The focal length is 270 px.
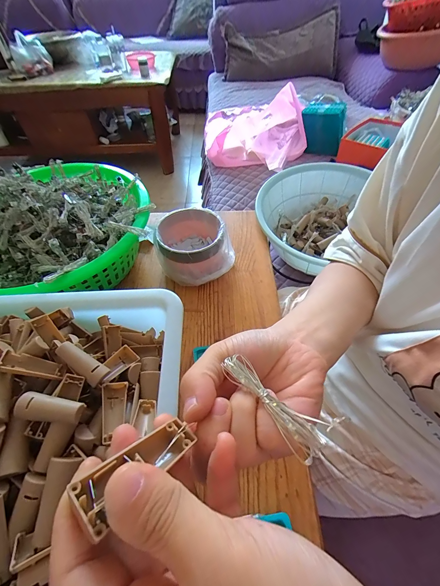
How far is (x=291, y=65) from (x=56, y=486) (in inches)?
72.31

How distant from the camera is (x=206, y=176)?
0.982 meters

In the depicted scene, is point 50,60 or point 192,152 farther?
point 192,152

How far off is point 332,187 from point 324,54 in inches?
47.54

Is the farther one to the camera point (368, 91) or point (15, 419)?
point (368, 91)

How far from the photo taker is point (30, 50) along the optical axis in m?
1.365

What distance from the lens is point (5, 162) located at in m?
1.669

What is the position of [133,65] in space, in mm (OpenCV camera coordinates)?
(-446, -1167, 1360)

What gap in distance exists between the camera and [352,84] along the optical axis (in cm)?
132.9

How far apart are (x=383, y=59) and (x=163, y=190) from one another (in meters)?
1.207

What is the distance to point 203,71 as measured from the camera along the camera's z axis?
79.61 inches

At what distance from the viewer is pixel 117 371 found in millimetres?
261

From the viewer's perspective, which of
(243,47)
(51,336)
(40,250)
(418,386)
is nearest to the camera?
(418,386)

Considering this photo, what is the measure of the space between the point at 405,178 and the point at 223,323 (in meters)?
0.298

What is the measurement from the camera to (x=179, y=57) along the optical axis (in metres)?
1.902

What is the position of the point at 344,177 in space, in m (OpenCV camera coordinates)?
(0.307, -0.285, 0.653)

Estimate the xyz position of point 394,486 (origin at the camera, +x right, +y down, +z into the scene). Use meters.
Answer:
(0.196, 0.218, 0.299)

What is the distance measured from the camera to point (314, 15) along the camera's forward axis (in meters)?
1.344

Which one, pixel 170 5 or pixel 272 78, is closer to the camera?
pixel 272 78

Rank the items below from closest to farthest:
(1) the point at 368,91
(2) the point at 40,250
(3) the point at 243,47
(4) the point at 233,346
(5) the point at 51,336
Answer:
(4) the point at 233,346, (5) the point at 51,336, (2) the point at 40,250, (1) the point at 368,91, (3) the point at 243,47

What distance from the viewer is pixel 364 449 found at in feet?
1.018

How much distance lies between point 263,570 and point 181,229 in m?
0.479

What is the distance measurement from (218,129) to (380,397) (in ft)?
3.594
